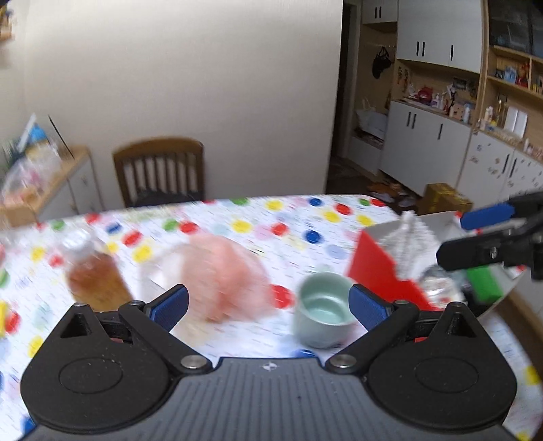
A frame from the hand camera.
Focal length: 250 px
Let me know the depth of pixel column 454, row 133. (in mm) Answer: 1499 millimeters
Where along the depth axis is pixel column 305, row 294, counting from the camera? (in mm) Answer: 314 millimeters
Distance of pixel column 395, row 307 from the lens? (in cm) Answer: 9 centimeters
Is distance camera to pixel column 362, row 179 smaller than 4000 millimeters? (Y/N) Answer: Y
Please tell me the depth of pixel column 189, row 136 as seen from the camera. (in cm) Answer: 107 centimeters
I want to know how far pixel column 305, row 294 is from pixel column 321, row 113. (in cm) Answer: 114 centimeters
